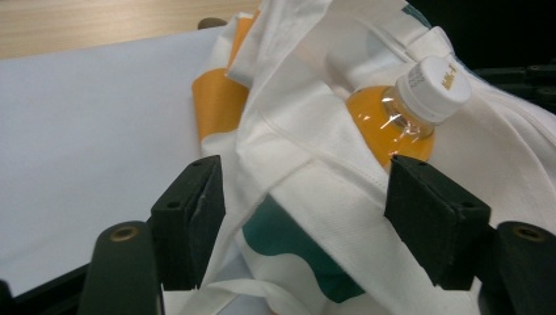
What's the length of the vector from the spot at pixel (x=446, y=97) to the spot at pixel (x=358, y=264) in inches? -> 3.4 inches.
What's the length of the vector from the spot at pixel (x=342, y=17) to the spot at pixel (x=214, y=25) in inches? -> 8.4 inches.
What's the length of the vector from the spot at pixel (x=76, y=91) to the spot at pixel (x=224, y=126) in inches? -> 5.4 inches.
I need to know which of the spot at pixel (x=224, y=126) and the spot at pixel (x=214, y=25) is farther from the camera. -> The spot at pixel (x=214, y=25).
Need depth of the spot at pixel (x=446, y=97) from the camera. (Unit: inches) -> 5.1 inches.
Estimate depth: the spot at pixel (x=178, y=188). (Unit: inches) -> 3.1 inches.
At what distance from the camera does the spot at pixel (x=342, y=17) appear in inches? -> 8.7 inches.
Out of the spot at pixel (x=358, y=264) and the spot at pixel (x=76, y=91), which is closer in? -> The spot at pixel (x=358, y=264).
